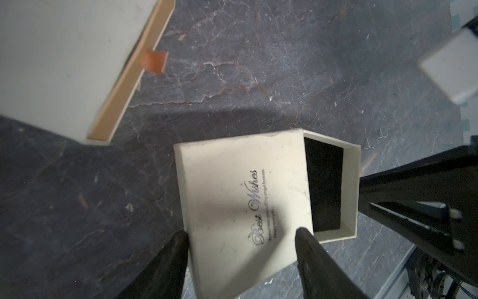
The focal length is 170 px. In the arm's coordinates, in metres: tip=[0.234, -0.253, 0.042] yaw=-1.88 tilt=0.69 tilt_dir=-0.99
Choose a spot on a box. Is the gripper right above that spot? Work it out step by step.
Box: pixel (233, 191)
Going straight down, the gripper lands at: (241, 239)
Error right in the picture ≈ -0.008 m
Error up in the picture ≈ 0.027 m
Picture right, in the arm's axes = (cos(yaw), sin(yaw)) = (cos(-1.88), sin(-1.88)) = (-0.304, -0.953)
Picture up, in the arm's axes = (-sin(yaw), cos(yaw)) = (0.953, -0.304)
Move = error right × picture right + error up × picture up = -0.008 × (-0.304, -0.953) + 0.027 × (0.953, -0.304) = (0.028, -0.001) m
New position = tip + move = (0.234, -0.253) + (0.028, -0.001) = (0.262, -0.254) m
Distance to move = √(0.028² + (-0.001)²) = 0.028 m
Lined up (within 0.02 m)? 0.028 ≥ 0.02, so no
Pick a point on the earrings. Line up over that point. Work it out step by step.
Earrings: pixel (368, 145)
Going straight down, the gripper lands at: (241, 239)
Error right in the picture ≈ 0.198 m
Error up in the picture ≈ 0.055 m
Picture right, in the arm's axes = (cos(yaw), sin(yaw)) = (cos(-1.88), sin(-1.88)) = (-0.304, -0.953)
Picture up, in the arm's axes = (-sin(yaw), cos(yaw)) = (0.953, -0.304)
Move = error right × picture right + error up × picture up = 0.198 × (-0.304, -0.953) + 0.055 × (0.953, -0.304) = (-0.008, -0.205) m
New position = tip + move = (0.234, -0.253) + (-0.008, -0.205) = (0.226, -0.458) m
Distance to move = √((-0.008)² + (-0.205)²) = 0.205 m
Lined up to begin with (within 0.02 m)? 0.205 ≥ 0.02, so no
